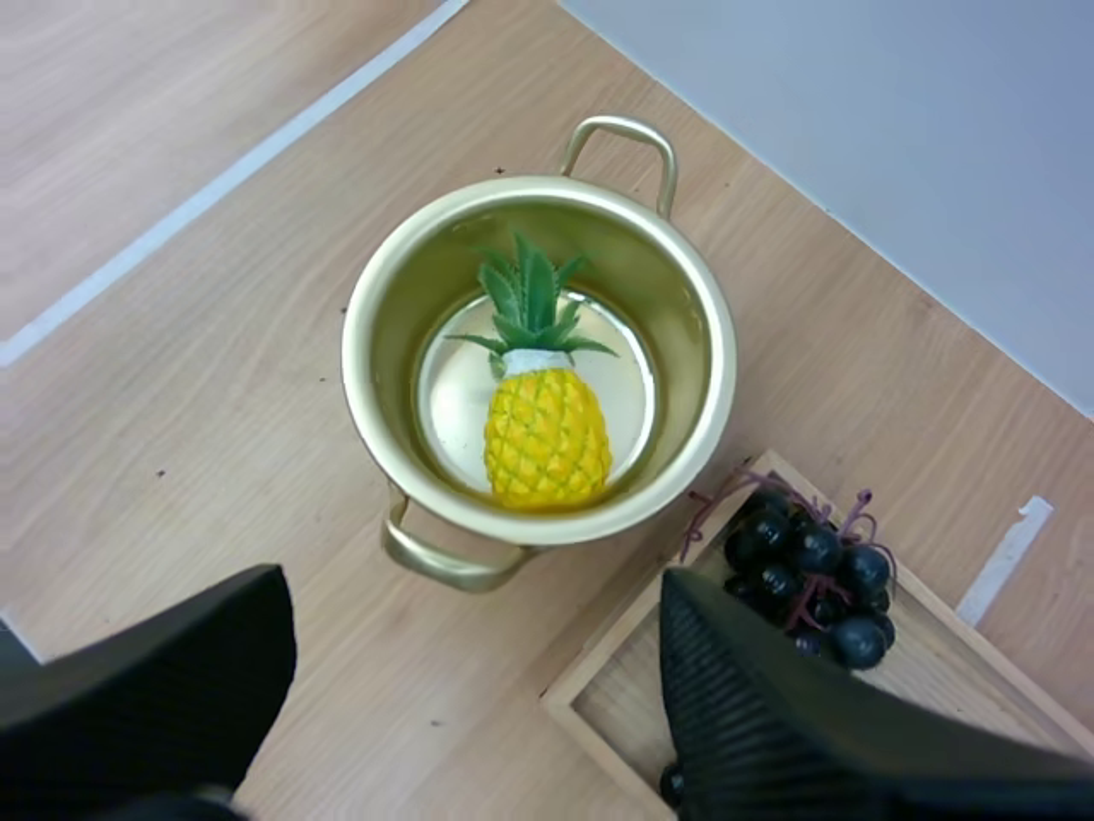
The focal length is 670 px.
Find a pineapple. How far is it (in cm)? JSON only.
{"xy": [549, 454], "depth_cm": 27.9}
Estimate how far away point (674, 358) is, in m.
0.32
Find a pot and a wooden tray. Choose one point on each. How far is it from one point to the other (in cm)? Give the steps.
Pot: pixel (419, 389), depth: about 33.4 cm
Wooden tray: pixel (944, 667), depth: about 31.1 cm
Offset in the image plane: about 28.5 cm
Depth offset = 33.4 - 31.1 = 2.3 cm
Total distance = sqrt(offset in the image plane^2 + depth offset^2) = sqrt(28.5^2 + 2.3^2) = 28.6 cm
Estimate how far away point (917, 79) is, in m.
0.36
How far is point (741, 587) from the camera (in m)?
0.29
